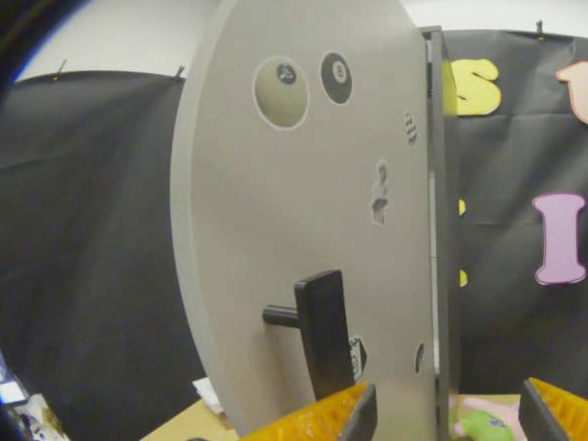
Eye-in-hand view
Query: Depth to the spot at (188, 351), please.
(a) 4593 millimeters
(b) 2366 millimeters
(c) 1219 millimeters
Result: (c) 1219 millimeters
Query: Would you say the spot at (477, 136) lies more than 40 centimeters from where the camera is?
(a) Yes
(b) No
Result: (a) Yes
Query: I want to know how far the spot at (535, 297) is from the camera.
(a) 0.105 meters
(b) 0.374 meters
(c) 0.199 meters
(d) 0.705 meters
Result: (d) 0.705 meters
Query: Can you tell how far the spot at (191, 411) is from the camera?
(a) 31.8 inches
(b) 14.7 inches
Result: (a) 31.8 inches
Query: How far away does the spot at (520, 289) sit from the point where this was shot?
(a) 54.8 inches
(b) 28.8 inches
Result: (b) 28.8 inches
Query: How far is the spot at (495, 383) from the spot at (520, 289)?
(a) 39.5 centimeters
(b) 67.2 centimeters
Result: (a) 39.5 centimeters
